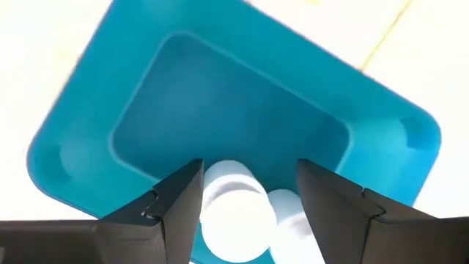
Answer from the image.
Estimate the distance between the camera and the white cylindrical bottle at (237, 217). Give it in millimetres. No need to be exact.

111

